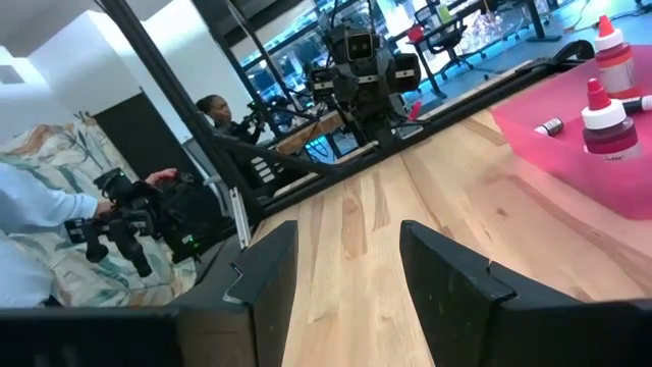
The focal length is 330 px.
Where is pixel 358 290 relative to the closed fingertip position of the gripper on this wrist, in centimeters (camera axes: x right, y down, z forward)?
(3.0, 11.1, 29.5)

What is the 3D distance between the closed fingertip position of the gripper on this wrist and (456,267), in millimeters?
40

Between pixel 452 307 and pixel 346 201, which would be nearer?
pixel 452 307

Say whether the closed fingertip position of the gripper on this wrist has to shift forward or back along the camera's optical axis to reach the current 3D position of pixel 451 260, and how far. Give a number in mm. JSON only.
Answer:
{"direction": "back", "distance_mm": 32}

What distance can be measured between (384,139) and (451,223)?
1.196 feet

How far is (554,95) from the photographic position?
0.47 metres

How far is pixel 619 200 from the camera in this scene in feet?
0.94

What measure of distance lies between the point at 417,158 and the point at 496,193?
253 mm

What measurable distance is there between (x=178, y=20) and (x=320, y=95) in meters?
2.40

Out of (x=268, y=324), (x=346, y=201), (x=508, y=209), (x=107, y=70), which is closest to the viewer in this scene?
(x=268, y=324)

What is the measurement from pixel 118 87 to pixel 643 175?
10.949 ft

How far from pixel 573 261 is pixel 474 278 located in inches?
11.22

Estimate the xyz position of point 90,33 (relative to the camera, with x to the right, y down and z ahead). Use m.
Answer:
(-1.919, -1.233, 2.687)

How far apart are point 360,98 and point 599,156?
14.53 inches

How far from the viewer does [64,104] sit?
9.210ft

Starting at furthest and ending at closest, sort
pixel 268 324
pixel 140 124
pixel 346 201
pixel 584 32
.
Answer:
pixel 584 32 > pixel 140 124 > pixel 346 201 > pixel 268 324

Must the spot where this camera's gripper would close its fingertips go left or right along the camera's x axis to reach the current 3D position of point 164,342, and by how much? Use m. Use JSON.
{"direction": "left", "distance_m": 0.028}

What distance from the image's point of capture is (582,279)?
0.865 ft

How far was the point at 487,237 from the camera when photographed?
36.4cm

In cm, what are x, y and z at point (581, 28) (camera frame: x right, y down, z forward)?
(276.4, -167.5, 353.0)

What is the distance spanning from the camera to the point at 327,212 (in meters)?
0.67

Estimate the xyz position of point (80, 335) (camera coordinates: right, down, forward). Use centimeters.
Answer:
(-2.6, 1.6, 3.5)

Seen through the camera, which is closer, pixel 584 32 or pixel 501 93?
pixel 501 93

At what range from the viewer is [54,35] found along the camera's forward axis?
266.2 cm

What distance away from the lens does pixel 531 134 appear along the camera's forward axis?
38.3 centimetres

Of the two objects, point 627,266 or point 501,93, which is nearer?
point 627,266

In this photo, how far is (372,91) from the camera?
578mm
